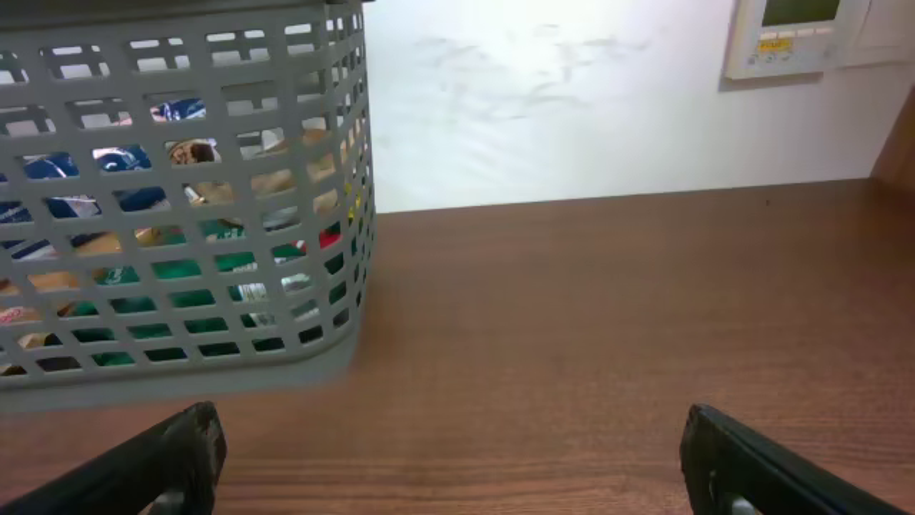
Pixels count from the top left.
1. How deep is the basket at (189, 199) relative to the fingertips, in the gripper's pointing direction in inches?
about 6.6 inches
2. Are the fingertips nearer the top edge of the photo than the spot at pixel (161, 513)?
yes
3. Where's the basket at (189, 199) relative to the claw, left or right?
left
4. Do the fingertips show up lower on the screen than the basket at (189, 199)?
yes
